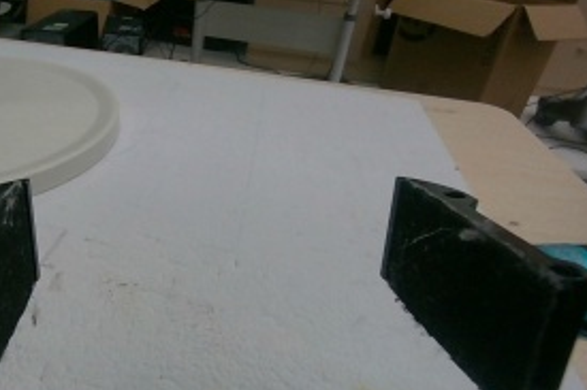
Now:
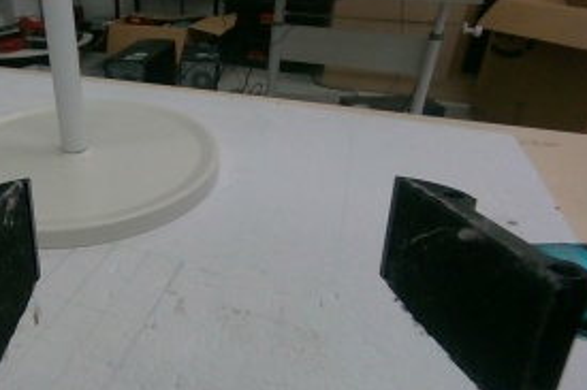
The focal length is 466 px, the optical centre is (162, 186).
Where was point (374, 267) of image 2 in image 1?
[278, 231]
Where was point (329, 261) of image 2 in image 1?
[231, 225]
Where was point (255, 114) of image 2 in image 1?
[164, 75]
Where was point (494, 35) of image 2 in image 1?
[401, 19]
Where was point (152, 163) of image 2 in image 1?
[41, 122]
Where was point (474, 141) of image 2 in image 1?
[382, 105]
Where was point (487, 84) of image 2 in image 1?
[395, 65]
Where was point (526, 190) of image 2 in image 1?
[428, 152]
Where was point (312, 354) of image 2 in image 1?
[205, 330]
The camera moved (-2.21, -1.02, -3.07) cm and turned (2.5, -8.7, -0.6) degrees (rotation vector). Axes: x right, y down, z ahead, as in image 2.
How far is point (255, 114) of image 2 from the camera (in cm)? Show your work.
Match in image 1: (164, 75)
Lens distortion: small
With the camera's turn undone = (164, 75) rotated by (-2.5, 8.7, 0.6) degrees = (236, 95)
Parallax in x = 236 - 255 = -19 px
Pixels from centre = 236 - 162 = 74 px
Depth = (focal length * move right - pixels from centre * move ahead) / parallax = (466 * (-2.21) - 74 * (-3.07)) / (-19) = (-1029.86 - (-227.18)) / (-19) = -802.68 / (-19) = 42.2 cm
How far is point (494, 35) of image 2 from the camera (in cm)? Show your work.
Match in image 1: (401, 19)
Lens distortion: small
With the camera's turn undone = (401, 19) rotated by (-2.5, 8.7, 0.6) degrees = (496, 30)
Parallax in y = 30 - 35 = -5 px, too small to triangulate
Estimated depth: about 200.5 cm
